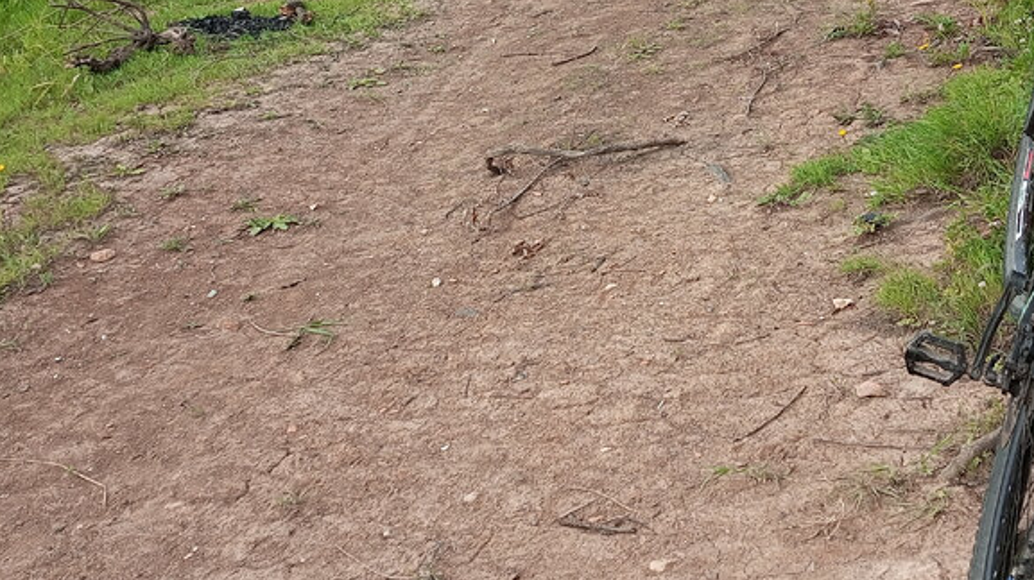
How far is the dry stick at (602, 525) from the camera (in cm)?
382.4
